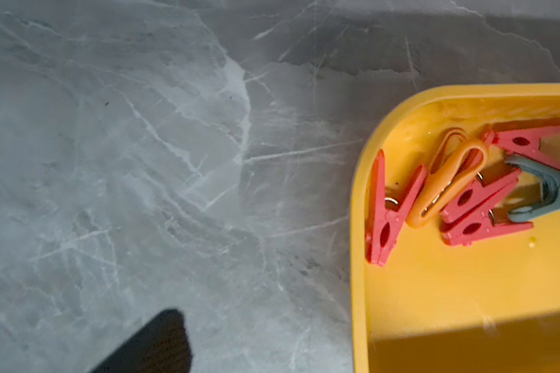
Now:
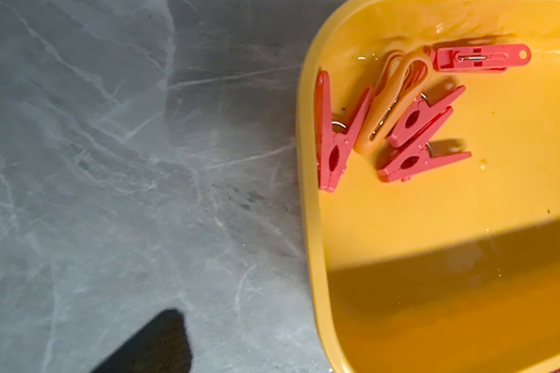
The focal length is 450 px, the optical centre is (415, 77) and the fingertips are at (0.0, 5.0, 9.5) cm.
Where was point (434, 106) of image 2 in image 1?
[488, 185]
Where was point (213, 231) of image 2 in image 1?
[275, 294]
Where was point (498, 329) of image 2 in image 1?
out of view
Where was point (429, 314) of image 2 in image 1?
out of view
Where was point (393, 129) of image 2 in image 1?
[446, 206]
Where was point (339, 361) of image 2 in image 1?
out of view
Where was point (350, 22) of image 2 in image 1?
[407, 115]
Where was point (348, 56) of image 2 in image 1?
[404, 134]
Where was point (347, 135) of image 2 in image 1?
[399, 212]
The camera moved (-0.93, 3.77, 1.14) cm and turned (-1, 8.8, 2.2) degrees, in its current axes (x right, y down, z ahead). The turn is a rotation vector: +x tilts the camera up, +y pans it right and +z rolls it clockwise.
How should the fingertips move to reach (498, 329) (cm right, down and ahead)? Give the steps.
Same point in image 1: out of view, so can't triangulate
Estimated depth: about 22.1 cm
Right of the camera: about 4.1 cm
Down from the camera: about 11.7 cm
Offset = (right, down, depth) - fingertips = (4.1, 11.7, 22.1) - (0.0, 5.0, 9.5) = (4.1, 6.7, 12.6) cm
Between the fingers? no
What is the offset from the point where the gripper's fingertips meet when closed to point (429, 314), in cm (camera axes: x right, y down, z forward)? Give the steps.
Same point in image 1: out of view, so can't triangulate
Estimated depth: about 23.4 cm
Right of the camera: about 0.7 cm
Down from the camera: about 11.6 cm
Offset = (right, down, depth) - fingertips = (0.7, 11.6, 23.4) - (0.0, 5.0, 9.5) = (0.7, 6.6, 13.9) cm
Between the fingers? no
